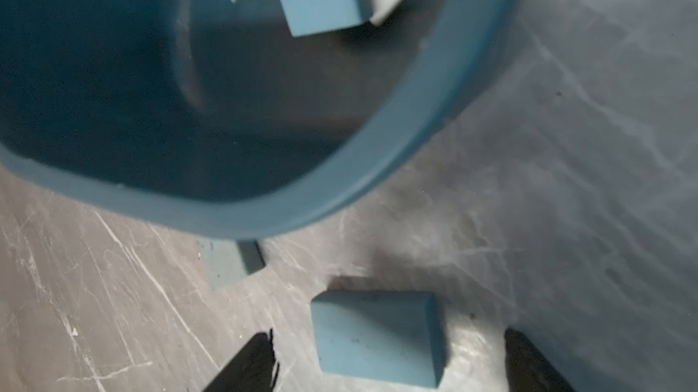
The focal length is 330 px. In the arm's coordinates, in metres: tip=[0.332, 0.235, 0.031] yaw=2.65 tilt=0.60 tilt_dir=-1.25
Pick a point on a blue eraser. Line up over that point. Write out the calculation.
Blue eraser: at (378, 337)
Where the gripper would land: (402, 336)
Error right in the picture ≈ -0.009 m
Error up in the picture ≈ -0.002 m
Picture right, in the arm's axes = (cos(yaw), sin(yaw)) = (cos(2.65), sin(2.65)) = (-0.882, 0.472)
Picture up, in the arm's axes = (-sin(yaw), cos(yaw)) = (-0.472, -0.882)
Move = error right × picture right + error up × picture up = -0.009 × (-0.882, 0.472) + (-0.002) × (-0.472, -0.882) = (0.009, -0.002) m
Goal = tip + move = (0.332, 0.235) + (0.009, -0.002) = (0.341, 0.233) m
Length of the move = √(0.009² + (-0.002)²) = 0.009 m
Lined up before the move (within 0.02 m)? 0.009 < 0.02, so yes
